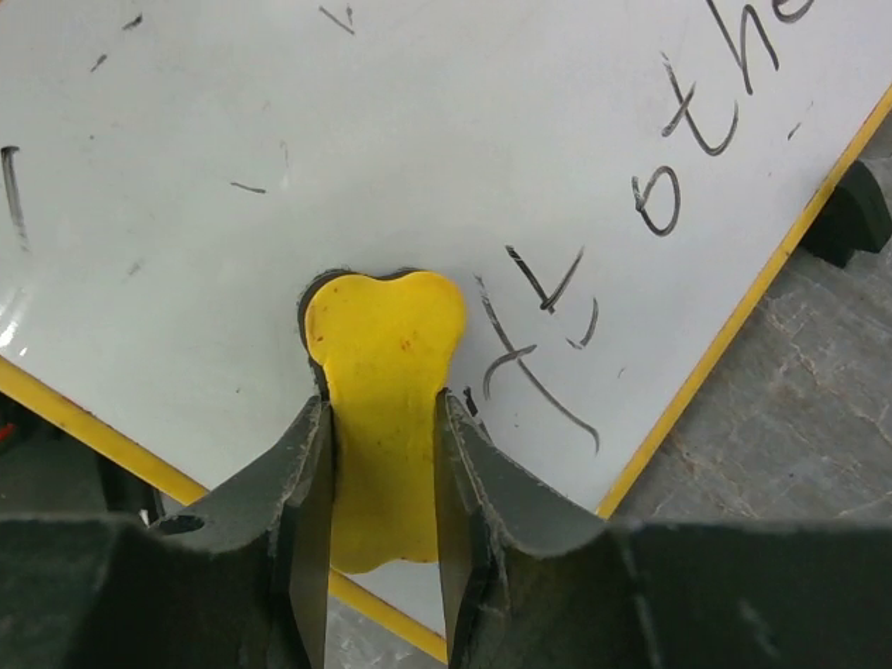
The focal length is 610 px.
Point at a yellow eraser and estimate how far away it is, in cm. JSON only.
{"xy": [385, 324], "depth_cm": 13.6}
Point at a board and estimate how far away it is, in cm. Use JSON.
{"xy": [577, 154], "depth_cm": 16.7}
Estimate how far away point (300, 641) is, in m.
0.078
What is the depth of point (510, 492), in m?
0.088
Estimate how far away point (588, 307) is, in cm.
17.5
